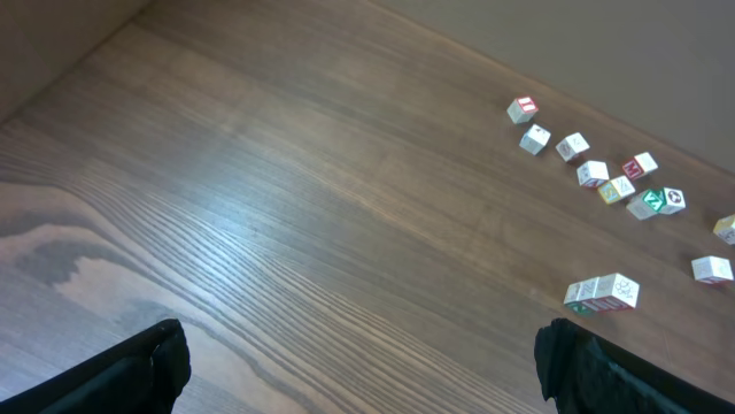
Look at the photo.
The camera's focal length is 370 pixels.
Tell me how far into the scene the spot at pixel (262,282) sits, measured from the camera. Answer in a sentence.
That's 46 centimeters.
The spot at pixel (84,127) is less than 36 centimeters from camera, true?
No
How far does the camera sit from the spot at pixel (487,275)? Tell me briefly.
Close to 51 centimeters.
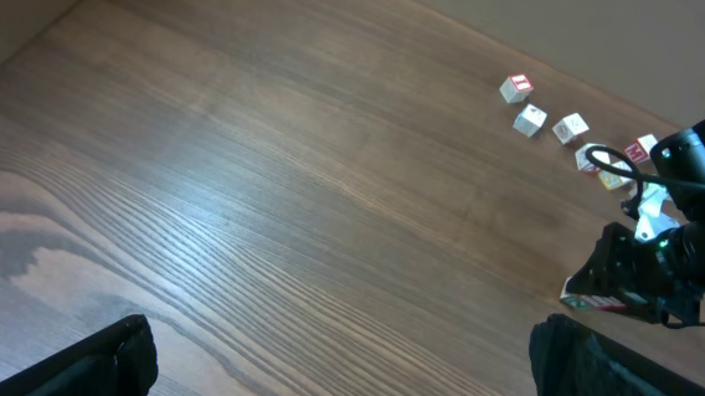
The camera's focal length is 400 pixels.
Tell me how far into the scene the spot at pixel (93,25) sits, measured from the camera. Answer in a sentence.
That's 57 centimeters.
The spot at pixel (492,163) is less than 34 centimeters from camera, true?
No
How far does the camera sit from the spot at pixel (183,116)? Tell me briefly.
Close to 53 centimeters.
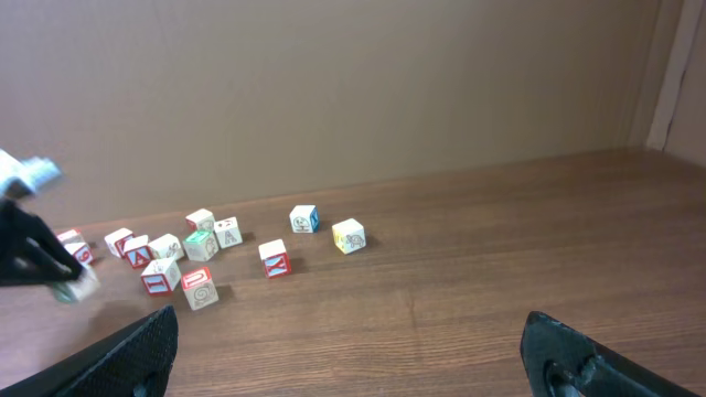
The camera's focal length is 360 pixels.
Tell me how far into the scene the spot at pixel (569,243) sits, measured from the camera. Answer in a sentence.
That's 41 centimeters.
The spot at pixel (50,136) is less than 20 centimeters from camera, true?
No
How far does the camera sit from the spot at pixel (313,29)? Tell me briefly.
Close to 53 centimeters.
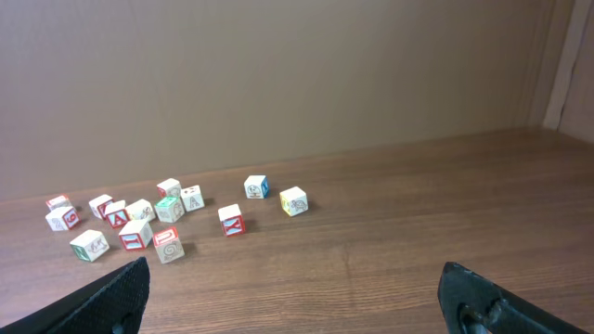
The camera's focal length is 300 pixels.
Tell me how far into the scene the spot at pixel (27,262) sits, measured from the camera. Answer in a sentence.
That's 44 centimeters.
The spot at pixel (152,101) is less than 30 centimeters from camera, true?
No
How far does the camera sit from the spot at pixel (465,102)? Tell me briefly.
Close to 61 centimeters.
